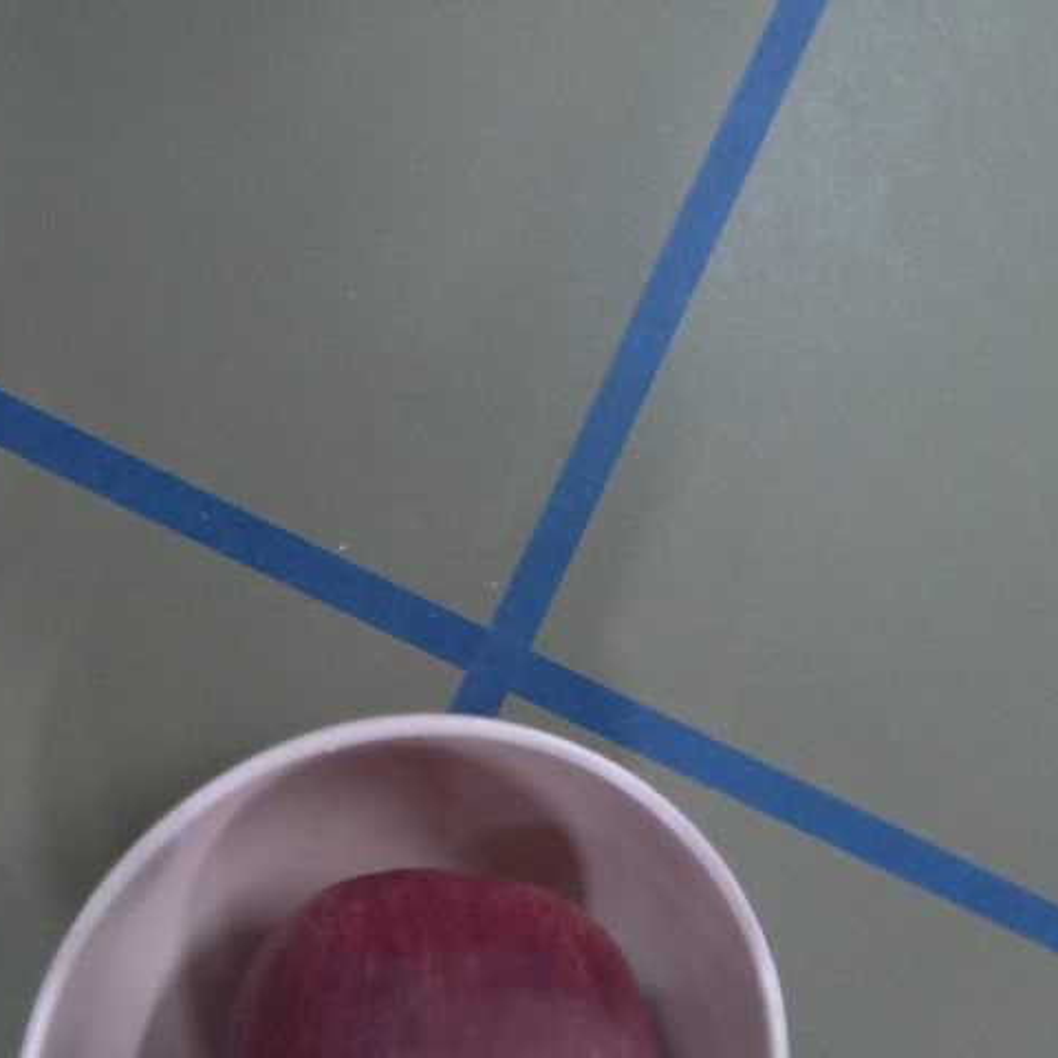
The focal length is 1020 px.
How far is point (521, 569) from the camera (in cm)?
21.7
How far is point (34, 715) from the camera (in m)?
0.204
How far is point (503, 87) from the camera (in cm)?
21.3
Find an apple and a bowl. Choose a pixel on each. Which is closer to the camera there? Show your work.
Apple: at (441, 973), depth ≈ 15.8 cm
Bowl: at (150, 893), depth ≈ 18.5 cm
Depths: 15.8 < 18.5
Closer to the camera: apple
